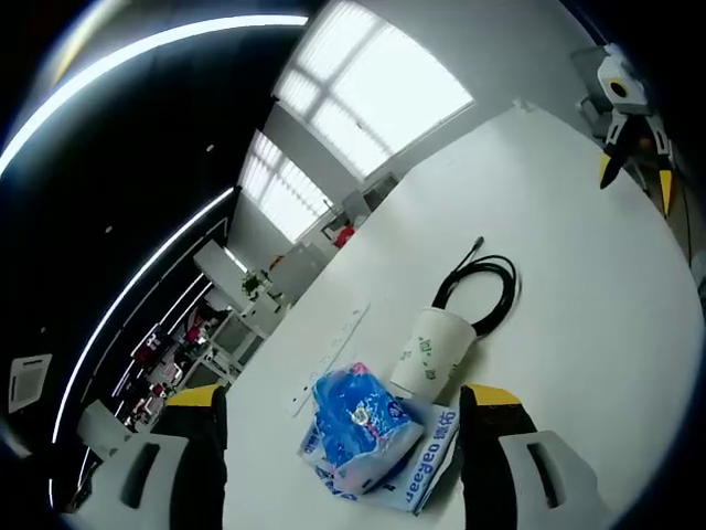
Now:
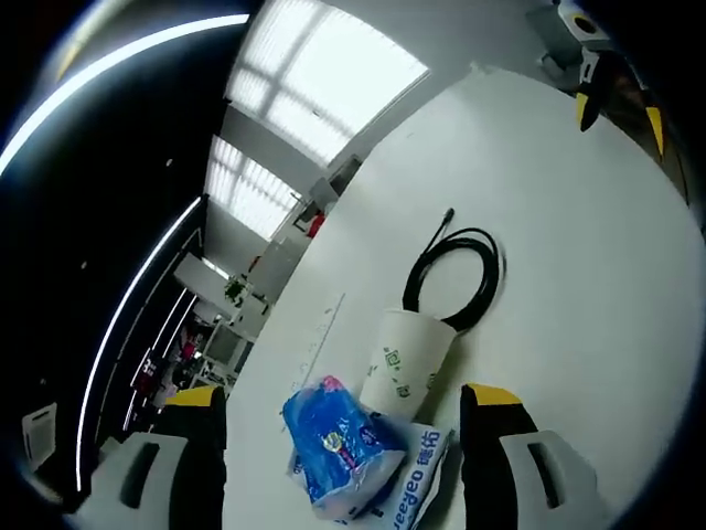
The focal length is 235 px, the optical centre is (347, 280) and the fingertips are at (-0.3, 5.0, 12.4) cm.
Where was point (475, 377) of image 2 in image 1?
[488, 373]
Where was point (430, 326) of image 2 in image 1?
[459, 323]
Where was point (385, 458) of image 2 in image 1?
[410, 429]
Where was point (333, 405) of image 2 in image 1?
[362, 386]
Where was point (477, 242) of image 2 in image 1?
[500, 267]
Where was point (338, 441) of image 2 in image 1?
[365, 415]
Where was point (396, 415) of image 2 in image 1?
[421, 396]
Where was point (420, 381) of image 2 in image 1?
[445, 368]
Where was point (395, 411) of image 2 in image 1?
[421, 391]
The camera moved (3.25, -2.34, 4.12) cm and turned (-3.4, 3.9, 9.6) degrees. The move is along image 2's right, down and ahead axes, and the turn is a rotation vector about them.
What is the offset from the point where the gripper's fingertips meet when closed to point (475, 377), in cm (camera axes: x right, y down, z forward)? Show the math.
Match in image 1: (488, 373)
Lens distortion: significant, but it mostly cancels in the depth
Without the rotation = (488, 373) rotated by (3.4, -3.9, -9.6) degrees = (476, 332)
Shift in y = 332 - 377 = -45 px
Pixels from centre = 332 - 280 = 52 px
Depth = (focal length × move down - pixels from centre × move ahead) / shift = (235 × (-2.34) - 52 × 4.12) / (-45) = (-549.9 - 214.24) / (-45) = -764.14 / (-45) = 17.0 cm
Right of the camera ≈ 11.2 cm
Down from the camera ≈ 8.4 cm
Offset = (right, down, depth) - fingertips = (11.2, 8.4, 17.0) - (-0.3, 5.0, 12.4) = (11.5, 3.4, 4.6) cm
If I closed now, would that point be between the fingertips? no
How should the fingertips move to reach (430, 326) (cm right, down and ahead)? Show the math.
Match in image 1: (459, 323)
Lens distortion: small
Without the rotation = (459, 323) rotated by (3.4, -3.9, -9.6) degrees = (444, 291)
Shift in y = 291 - 326 = -35 px
Pixels from centre = 291 - 280 = 11 px
Depth = (focal length × move down - pixels from centre × move ahead) / shift = (235 × (-2.34) - 11 × 4.12) / (-35) = (-549.9 - 45.32) / (-35) = -595.22 / (-35) = 17.0 cm
Right of the camera ≈ 6.4 cm
Down from the camera ≈ 3.5 cm
Offset = (right, down, depth) - fingertips = (6.4, 3.5, 17.0) - (-0.3, 5.0, 12.4) = (6.7, -1.5, 4.6) cm
If I closed now, would that point be between the fingertips? no
